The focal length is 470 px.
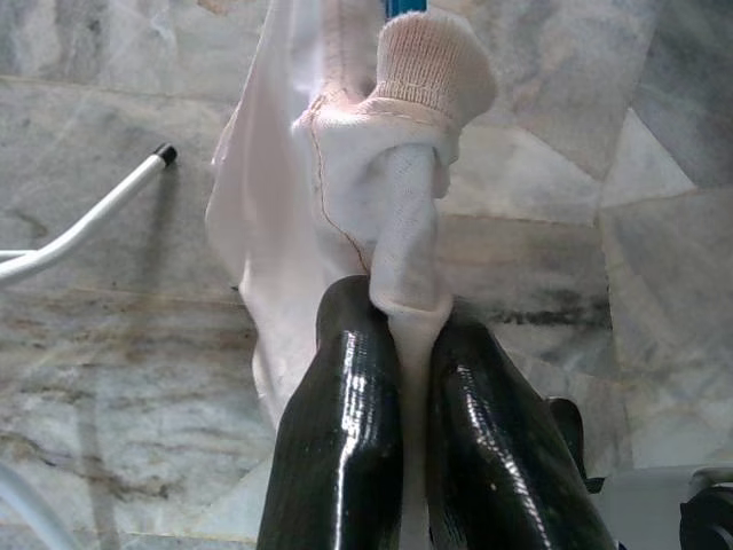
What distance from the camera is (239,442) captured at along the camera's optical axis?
64.0 cm

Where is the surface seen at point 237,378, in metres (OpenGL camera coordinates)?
(-0.188, -0.149, -0.653)

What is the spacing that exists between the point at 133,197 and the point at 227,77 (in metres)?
0.245

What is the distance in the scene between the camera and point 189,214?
688mm

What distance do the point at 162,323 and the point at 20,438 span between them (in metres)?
0.237

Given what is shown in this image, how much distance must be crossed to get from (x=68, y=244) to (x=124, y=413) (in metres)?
0.245

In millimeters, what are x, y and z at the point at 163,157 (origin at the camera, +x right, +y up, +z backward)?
(-309, 175, -683)

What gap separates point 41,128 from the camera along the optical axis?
0.703m

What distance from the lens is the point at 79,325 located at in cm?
65.0

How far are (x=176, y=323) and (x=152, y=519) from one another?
266mm

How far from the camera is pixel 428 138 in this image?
0.069 m

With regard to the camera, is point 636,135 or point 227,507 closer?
point 227,507

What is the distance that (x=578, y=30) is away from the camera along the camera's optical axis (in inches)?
31.70

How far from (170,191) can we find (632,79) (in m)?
0.805

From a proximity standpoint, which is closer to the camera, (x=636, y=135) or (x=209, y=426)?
(x=209, y=426)

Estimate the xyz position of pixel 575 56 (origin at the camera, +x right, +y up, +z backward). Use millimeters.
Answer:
(360, 380, -794)

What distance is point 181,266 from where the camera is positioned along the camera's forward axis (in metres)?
0.673

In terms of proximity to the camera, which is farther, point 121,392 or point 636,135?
point 636,135

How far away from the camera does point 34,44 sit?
0.728 m

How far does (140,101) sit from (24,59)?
19.5cm

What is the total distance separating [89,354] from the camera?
2.114 ft
